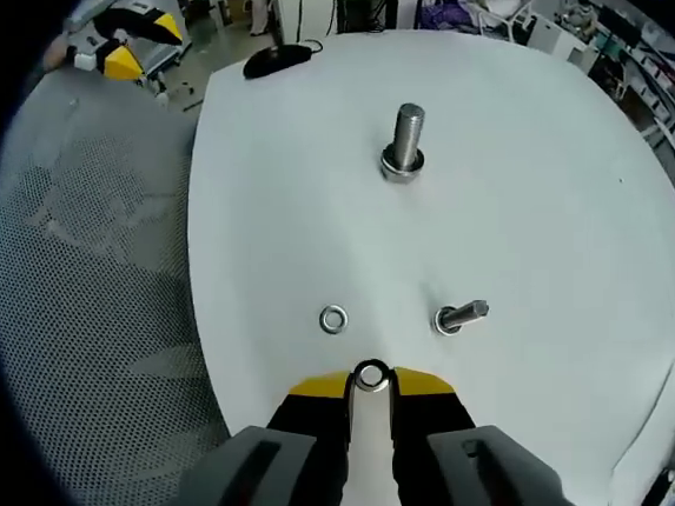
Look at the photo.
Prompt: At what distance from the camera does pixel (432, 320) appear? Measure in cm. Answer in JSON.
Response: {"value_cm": 15.8}

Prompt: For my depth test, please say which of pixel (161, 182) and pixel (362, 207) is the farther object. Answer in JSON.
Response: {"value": "pixel (161, 182)"}

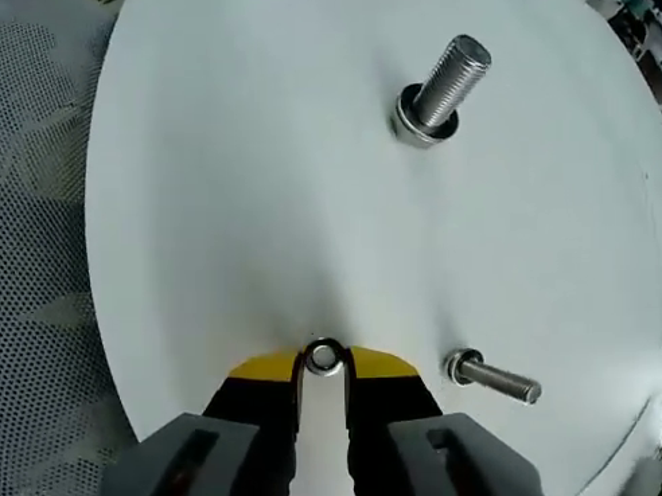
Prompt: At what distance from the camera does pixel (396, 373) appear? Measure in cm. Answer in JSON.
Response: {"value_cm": 8.5}

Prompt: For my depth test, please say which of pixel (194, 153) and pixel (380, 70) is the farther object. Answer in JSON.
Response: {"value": "pixel (380, 70)"}

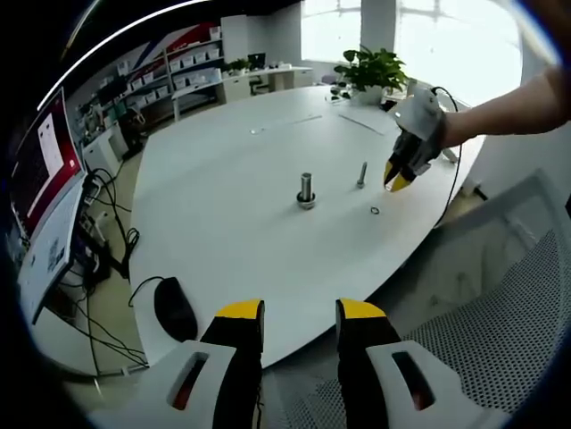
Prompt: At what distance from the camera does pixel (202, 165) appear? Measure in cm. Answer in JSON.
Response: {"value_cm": 48.4}

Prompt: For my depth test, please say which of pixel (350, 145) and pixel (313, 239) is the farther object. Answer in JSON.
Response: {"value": "pixel (350, 145)"}

